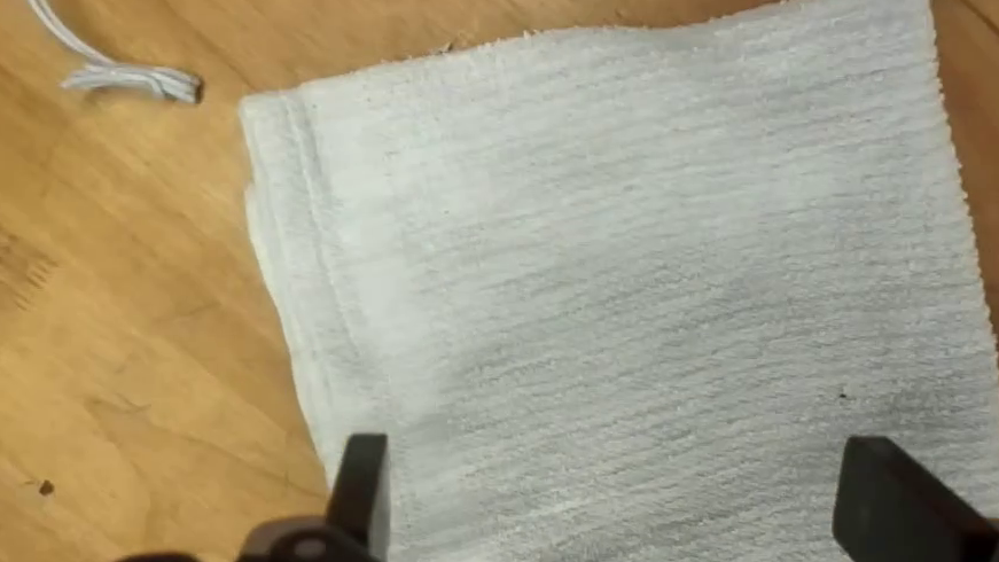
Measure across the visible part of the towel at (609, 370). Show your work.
True span ≈ 20.8 cm
Edges: (308, 423), (988, 305)
Span in the image = sqrt((988 - 308)^2 + (423 - 305)^2) = 690 px
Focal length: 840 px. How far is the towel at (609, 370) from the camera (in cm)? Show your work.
Depth = focal length * true span / span in the image = 840 * 20.8 / 690 = 25.3 cm
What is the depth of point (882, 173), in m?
0.233
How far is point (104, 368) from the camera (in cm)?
29.0
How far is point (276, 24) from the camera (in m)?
0.255
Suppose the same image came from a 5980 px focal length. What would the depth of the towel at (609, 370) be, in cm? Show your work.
Depth = focal length * true span / span in the image = 5980 * 20.8 / 690 = 180.3 cm
